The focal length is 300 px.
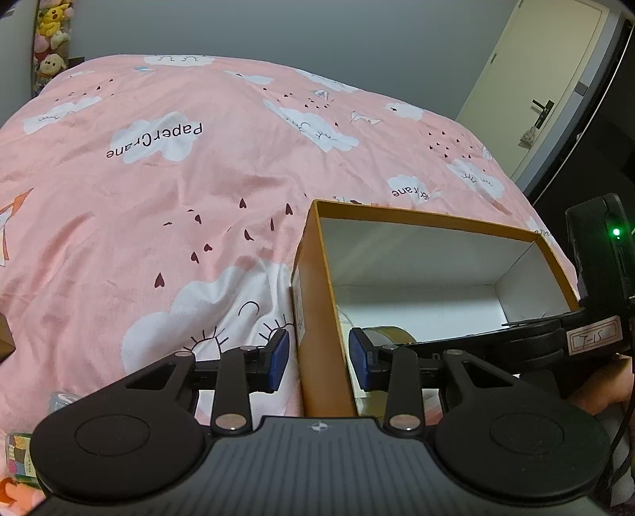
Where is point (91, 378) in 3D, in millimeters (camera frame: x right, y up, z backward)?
(-190, -94, -180)

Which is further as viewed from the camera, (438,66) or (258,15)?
(438,66)

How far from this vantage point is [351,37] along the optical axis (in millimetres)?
1541

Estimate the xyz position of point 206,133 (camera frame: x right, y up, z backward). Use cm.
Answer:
(-17.9, 20.9, -41.3)

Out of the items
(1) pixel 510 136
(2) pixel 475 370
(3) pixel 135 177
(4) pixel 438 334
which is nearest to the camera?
(2) pixel 475 370

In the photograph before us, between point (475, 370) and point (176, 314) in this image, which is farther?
point (176, 314)

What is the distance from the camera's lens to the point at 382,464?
0.048m

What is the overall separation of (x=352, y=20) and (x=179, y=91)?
170.0cm

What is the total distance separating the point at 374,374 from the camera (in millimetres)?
103

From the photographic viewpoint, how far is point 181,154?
0.398m

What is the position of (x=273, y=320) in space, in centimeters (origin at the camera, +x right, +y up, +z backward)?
(-4.4, -5.2, -27.9)

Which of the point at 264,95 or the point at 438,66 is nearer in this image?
the point at 264,95

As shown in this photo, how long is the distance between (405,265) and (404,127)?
756 mm

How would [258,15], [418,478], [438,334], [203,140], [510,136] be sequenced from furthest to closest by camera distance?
1. [510,136]
2. [258,15]
3. [203,140]
4. [438,334]
5. [418,478]

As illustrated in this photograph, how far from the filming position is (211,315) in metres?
0.247

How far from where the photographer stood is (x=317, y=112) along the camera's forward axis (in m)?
0.680

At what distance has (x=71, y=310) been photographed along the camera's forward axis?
195mm

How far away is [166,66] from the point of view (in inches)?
27.37

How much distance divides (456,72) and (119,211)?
2.574 metres

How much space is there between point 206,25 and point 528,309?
6.572 feet

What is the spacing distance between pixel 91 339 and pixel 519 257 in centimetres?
48.8

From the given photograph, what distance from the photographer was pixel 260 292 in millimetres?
279

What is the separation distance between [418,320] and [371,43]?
2064mm
